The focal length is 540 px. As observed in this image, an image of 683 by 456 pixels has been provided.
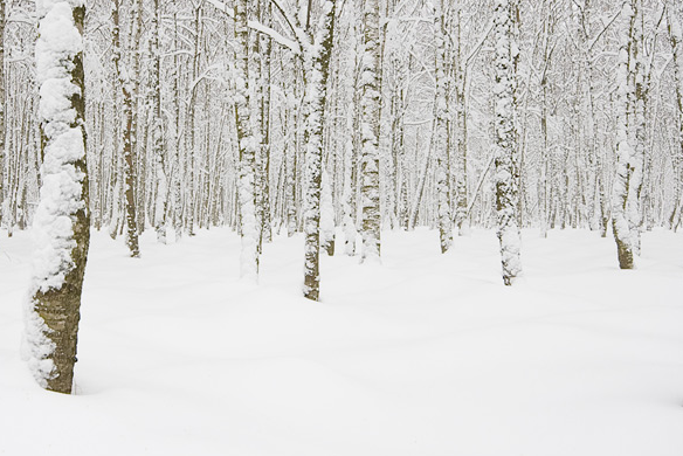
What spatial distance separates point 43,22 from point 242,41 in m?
6.21

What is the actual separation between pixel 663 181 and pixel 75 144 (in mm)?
42759

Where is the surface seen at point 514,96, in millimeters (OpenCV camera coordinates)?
(2923, -2273, 9557)

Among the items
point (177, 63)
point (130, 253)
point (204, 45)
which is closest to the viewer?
point (130, 253)

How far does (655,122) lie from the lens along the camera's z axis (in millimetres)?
30269

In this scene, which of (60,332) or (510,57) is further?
(510,57)

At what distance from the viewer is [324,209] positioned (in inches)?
471

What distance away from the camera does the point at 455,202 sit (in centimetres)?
2237

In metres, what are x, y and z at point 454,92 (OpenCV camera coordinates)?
(3.74, -4.58, 18.60)

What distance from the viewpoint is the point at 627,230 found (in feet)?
37.4

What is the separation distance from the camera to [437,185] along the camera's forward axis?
1582 centimetres

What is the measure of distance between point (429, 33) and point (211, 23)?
11.0 meters

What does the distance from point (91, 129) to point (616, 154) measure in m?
25.7

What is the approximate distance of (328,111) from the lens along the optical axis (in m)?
18.7

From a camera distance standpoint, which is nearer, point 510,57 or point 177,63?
point 510,57

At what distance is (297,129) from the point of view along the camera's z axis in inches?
792

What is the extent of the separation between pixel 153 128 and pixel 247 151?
11.2 meters

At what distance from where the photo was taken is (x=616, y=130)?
11968mm

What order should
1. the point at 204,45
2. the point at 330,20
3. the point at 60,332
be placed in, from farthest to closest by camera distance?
the point at 204,45 → the point at 330,20 → the point at 60,332

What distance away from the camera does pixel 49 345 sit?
12.9 feet

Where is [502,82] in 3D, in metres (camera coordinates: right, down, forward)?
(2.74, -2.53, 9.60)

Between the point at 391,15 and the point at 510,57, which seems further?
the point at 391,15

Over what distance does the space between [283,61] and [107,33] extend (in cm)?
947
